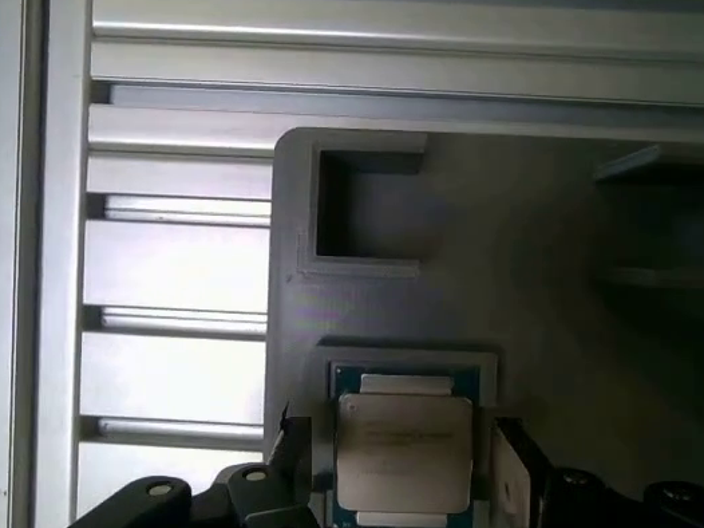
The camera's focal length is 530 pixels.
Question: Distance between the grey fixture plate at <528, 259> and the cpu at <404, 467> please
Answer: 0.078 metres

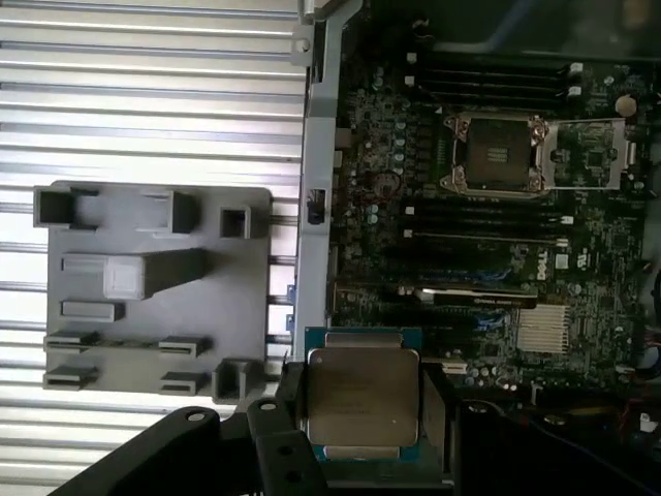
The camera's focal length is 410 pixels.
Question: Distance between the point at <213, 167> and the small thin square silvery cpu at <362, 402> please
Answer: 0.311 metres

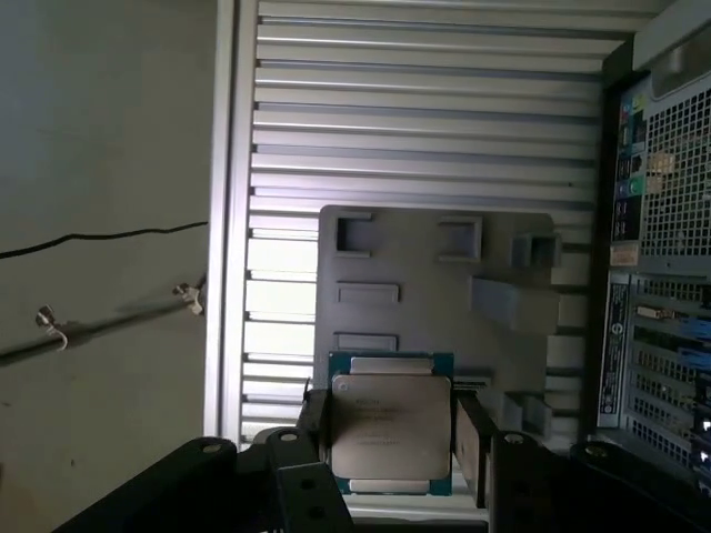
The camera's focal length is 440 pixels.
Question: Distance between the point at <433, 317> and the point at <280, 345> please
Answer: 0.148 metres

